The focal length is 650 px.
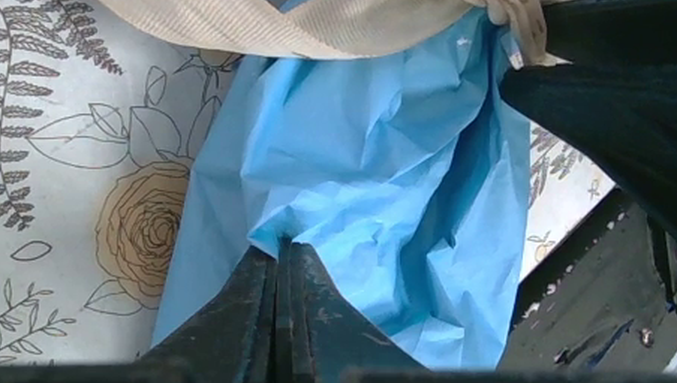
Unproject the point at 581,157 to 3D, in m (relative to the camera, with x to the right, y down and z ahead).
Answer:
(0.115, -0.016, 0.315)

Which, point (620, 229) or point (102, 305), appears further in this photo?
point (620, 229)

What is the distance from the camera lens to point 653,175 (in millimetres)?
168

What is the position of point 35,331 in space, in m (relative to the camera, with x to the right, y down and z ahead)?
(-0.076, 0.035, 0.156)

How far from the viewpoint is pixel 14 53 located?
0.473 ft

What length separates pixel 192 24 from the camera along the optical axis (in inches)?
5.36

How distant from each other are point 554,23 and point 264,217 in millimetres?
99

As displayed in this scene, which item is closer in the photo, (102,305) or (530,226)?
(102,305)

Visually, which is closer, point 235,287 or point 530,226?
point 235,287

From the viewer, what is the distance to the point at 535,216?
0.965 ft

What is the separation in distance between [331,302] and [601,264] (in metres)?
0.270

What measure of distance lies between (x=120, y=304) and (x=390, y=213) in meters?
0.076

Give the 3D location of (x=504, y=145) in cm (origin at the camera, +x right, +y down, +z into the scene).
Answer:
(4.5, -1.3, 18.0)

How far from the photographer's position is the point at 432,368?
0.171 m

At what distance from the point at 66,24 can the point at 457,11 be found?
0.317 ft

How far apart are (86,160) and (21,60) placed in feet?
0.094

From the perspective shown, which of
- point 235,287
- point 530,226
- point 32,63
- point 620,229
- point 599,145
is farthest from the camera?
point 620,229

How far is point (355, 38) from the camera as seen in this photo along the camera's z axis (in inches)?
5.86

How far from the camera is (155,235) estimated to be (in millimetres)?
174

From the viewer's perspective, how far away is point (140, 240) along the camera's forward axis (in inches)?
6.74

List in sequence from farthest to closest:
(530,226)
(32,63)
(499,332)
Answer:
1. (530,226)
2. (499,332)
3. (32,63)

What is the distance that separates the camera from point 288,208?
0.456ft

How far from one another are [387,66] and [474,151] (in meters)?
0.040
